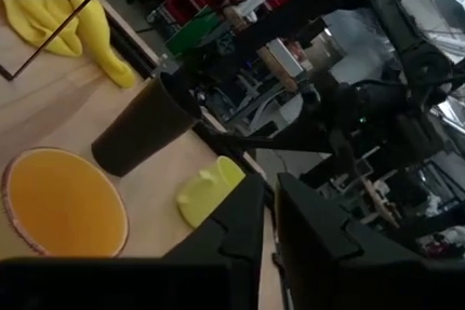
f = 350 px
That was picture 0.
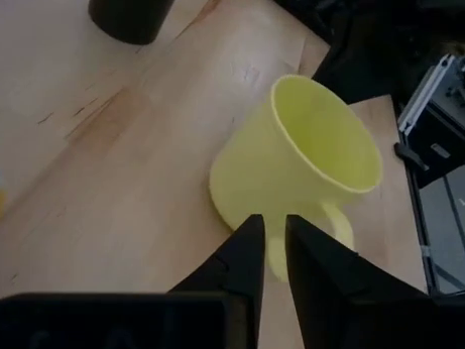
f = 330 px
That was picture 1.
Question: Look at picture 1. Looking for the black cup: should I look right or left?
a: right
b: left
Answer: b

